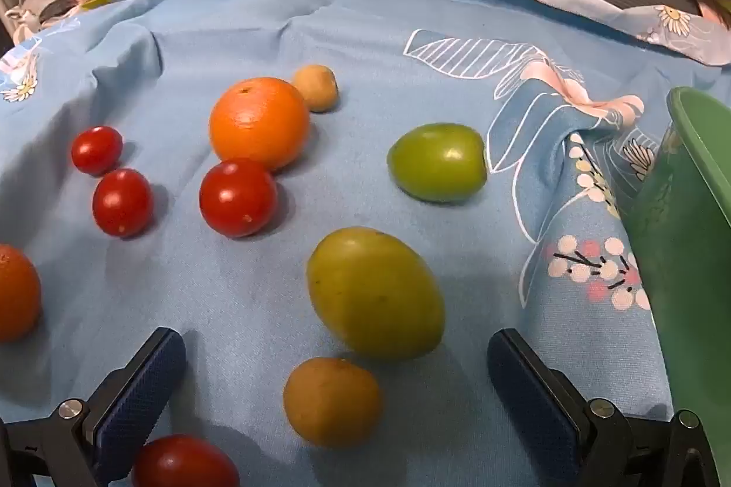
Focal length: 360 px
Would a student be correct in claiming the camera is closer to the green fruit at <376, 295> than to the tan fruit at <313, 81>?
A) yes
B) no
A
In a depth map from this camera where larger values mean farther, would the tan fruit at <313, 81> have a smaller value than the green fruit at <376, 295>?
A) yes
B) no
B
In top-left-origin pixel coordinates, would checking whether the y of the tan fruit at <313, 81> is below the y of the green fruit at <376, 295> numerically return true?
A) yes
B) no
A
